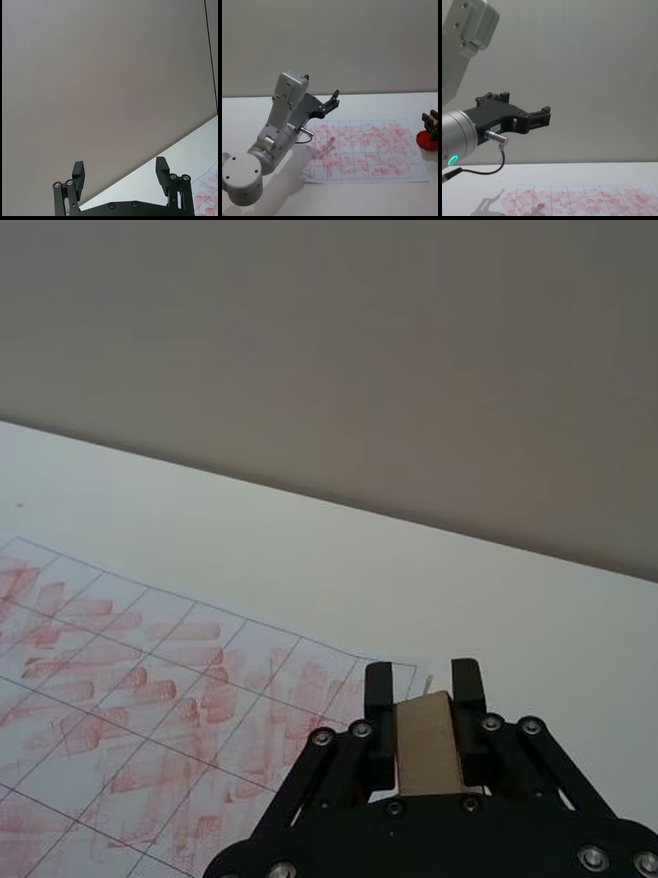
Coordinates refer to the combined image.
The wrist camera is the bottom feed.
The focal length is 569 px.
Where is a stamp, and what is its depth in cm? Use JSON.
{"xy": [426, 744], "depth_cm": 14.6}
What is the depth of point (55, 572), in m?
0.339
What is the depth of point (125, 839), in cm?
23.0
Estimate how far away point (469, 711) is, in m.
0.152
